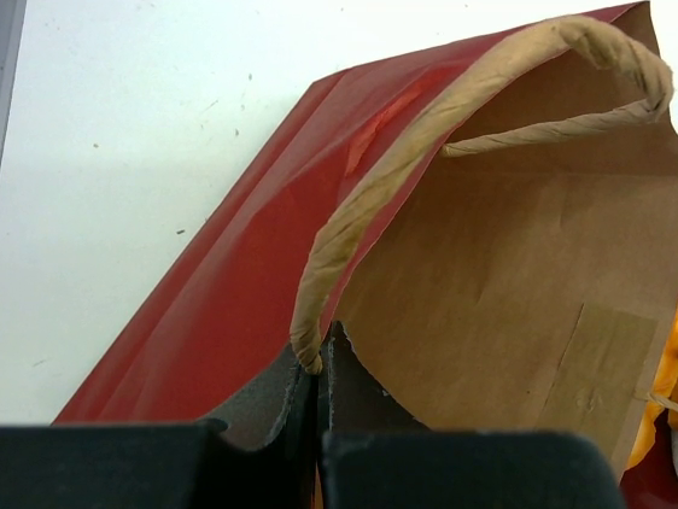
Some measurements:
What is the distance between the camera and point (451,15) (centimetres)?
50.2 centimetres
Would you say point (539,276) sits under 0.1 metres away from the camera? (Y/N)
N
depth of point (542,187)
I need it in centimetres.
27.5 centimetres
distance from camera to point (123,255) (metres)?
0.408 metres
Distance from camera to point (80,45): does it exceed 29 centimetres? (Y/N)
Y
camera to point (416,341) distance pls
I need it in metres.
0.291 metres
